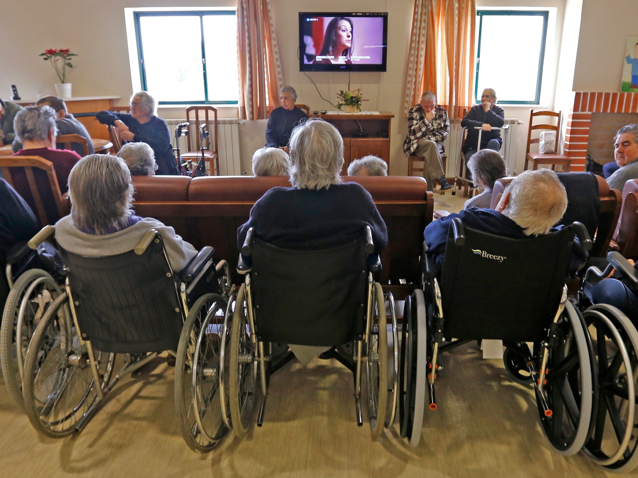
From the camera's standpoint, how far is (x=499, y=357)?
6.34ft

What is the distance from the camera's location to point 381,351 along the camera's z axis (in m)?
1.55

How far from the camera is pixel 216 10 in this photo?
5.76 metres

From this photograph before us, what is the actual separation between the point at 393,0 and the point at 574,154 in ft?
8.82

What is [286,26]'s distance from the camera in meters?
5.65

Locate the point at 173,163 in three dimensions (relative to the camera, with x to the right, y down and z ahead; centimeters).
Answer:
(-120, -63, 413)

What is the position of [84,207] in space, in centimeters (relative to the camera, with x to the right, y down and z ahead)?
(-74, -10, 157)

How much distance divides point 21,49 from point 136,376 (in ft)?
17.3

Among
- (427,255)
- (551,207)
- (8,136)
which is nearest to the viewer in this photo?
(551,207)

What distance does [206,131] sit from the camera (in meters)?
5.44

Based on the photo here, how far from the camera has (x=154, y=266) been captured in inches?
62.0

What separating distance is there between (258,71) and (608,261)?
487 centimetres

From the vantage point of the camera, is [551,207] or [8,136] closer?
[551,207]

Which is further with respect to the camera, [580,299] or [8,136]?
[8,136]

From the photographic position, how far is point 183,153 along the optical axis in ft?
19.5

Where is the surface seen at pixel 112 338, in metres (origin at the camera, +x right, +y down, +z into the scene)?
(-0.69, 0.33, 1.66)

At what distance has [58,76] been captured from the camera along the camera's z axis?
5.82 metres

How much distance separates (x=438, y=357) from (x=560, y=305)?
760mm

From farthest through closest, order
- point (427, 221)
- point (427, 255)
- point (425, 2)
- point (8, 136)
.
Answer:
point (425, 2), point (8, 136), point (427, 221), point (427, 255)

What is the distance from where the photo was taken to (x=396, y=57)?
575 centimetres

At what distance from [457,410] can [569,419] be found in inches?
15.6

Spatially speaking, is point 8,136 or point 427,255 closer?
point 427,255

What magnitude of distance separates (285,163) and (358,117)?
10.9ft
